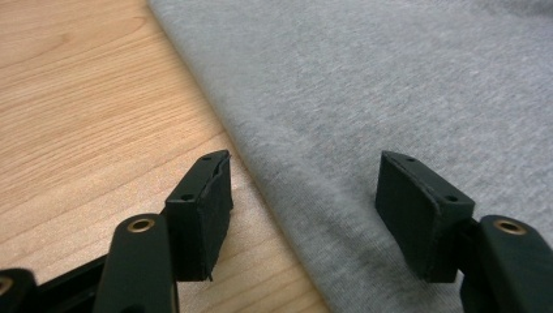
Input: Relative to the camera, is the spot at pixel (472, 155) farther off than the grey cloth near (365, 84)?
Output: No
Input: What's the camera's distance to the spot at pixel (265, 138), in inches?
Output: 4.1
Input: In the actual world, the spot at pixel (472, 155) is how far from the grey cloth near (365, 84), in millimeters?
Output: 53
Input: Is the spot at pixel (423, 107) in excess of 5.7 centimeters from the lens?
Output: Yes
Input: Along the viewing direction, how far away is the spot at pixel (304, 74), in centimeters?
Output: 13.5
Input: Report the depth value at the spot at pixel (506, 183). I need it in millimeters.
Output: 95
